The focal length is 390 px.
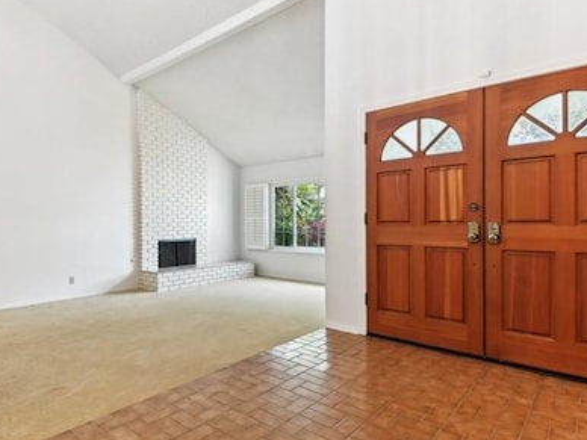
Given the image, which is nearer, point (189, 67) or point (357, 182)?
point (357, 182)

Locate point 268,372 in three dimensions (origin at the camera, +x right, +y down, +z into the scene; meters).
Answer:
(-0.21, 1.13, 2.92)

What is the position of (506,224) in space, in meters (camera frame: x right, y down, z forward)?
(1.56, 0.04, 3.30)

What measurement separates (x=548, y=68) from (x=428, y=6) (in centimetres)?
107

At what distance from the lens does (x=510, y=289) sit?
10.8 feet

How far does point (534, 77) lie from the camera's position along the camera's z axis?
3170 mm

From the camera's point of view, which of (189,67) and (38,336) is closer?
(38,336)

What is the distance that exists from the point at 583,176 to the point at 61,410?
3.74 m

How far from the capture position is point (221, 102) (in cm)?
663

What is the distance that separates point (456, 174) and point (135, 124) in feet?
17.3

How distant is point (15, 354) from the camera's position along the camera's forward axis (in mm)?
3126

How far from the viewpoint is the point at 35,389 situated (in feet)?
8.15

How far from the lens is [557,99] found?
122 inches

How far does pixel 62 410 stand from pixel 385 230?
296 cm

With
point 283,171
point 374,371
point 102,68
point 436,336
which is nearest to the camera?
point 374,371

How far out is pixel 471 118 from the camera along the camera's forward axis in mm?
3407

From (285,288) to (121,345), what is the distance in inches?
147

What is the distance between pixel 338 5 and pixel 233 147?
4.48 m

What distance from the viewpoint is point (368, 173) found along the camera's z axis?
3917mm

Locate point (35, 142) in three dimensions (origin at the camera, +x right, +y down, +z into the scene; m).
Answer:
(-3.70, -1.10, 5.10)

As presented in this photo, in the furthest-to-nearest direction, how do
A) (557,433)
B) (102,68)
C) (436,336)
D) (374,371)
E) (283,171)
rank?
(283,171), (102,68), (436,336), (374,371), (557,433)

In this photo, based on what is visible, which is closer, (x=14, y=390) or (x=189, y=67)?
(x=14, y=390)

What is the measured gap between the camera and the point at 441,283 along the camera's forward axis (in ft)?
11.8
